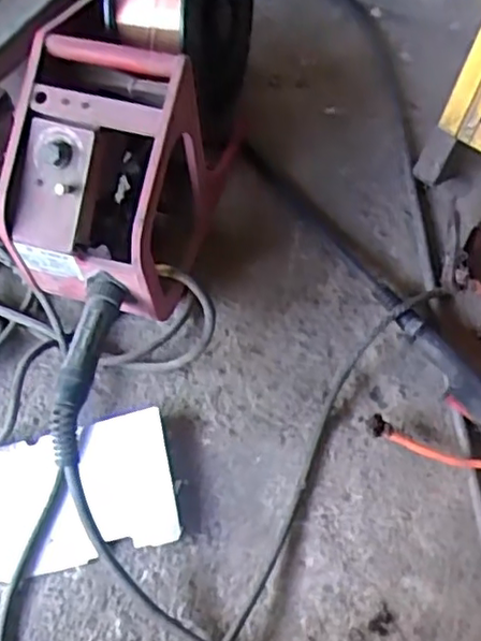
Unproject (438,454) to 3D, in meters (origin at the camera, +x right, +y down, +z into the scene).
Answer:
(0.250, 0.170, 0.881)

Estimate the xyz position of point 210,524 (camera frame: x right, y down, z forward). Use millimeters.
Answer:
(-38, 260, 896)

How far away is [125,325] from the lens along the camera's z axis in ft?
3.37

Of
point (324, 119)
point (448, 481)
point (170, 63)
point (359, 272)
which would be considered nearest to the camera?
point (170, 63)

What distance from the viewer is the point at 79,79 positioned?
86.0cm

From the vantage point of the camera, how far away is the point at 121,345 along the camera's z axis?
3.343ft

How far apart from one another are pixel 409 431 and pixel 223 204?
17.09 inches

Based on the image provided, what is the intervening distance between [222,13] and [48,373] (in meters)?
0.56

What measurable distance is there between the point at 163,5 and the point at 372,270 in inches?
18.12

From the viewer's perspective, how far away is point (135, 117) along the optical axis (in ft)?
2.65

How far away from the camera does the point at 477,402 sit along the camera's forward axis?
899 mm

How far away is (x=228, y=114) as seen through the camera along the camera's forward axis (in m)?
1.08

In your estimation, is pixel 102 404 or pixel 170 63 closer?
pixel 170 63

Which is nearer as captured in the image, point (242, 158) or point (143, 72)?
point (143, 72)

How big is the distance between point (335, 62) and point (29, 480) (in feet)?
2.78

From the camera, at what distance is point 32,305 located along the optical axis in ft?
3.40

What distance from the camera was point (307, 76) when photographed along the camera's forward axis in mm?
1245

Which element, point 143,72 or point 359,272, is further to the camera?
point 359,272

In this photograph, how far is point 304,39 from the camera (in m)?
1.27

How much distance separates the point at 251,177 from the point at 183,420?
0.41 meters

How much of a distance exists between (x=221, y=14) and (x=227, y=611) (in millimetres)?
792

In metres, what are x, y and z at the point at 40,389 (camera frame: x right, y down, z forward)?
(-0.280, 0.096, 0.991)

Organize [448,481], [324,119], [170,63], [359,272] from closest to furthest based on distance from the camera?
[170,63] < [448,481] < [359,272] < [324,119]
